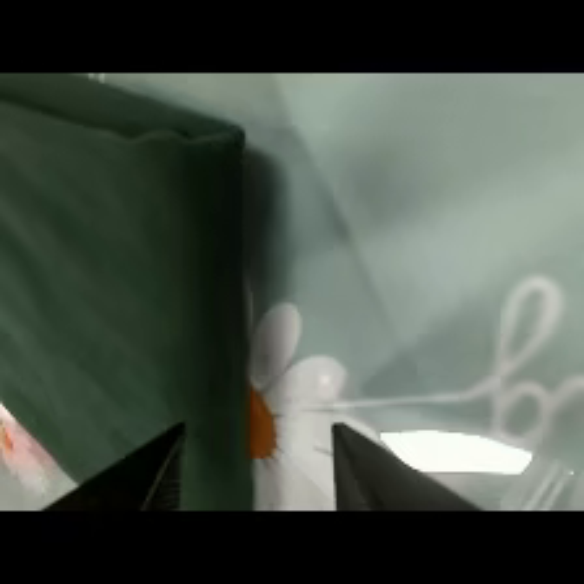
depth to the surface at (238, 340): 21 centimeters
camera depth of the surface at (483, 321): 14 centimeters
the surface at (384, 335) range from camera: 16 centimeters
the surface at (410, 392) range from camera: 17 centimeters
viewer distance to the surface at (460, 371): 15 centimeters
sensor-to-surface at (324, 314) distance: 17 centimeters
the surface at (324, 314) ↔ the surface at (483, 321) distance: 5 centimeters
